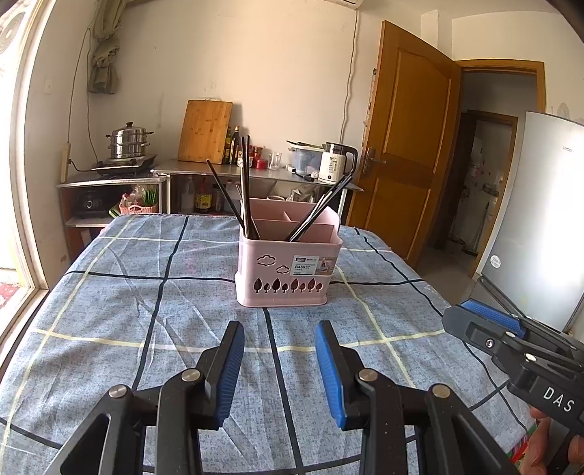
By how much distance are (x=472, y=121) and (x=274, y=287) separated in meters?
3.544

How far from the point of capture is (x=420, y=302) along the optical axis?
1.424 feet

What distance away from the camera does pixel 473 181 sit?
2881mm

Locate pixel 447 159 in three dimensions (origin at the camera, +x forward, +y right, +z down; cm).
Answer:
(162.6, 121.7, -64.5)

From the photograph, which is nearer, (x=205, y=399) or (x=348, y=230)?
(x=205, y=399)

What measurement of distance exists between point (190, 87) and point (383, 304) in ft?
5.695

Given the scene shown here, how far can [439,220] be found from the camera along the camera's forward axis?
9.396ft

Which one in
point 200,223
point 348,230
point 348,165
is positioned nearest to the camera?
point 200,223

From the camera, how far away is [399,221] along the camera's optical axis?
5.772 feet

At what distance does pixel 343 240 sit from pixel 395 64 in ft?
4.643

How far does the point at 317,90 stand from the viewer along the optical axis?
158.7 cm

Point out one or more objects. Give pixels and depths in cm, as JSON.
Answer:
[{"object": "pink basket", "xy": [289, 267], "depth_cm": 35.8}, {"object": "checked cloth", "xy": [122, 304], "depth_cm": 30.0}]

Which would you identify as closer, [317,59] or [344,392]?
[344,392]

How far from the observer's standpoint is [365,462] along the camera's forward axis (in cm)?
4.2

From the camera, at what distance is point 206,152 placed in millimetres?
1530

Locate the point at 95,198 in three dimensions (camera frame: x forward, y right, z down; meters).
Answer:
(1.177, -1.199, -0.278)

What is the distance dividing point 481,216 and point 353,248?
3794 millimetres

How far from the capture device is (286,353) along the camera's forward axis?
0.286m
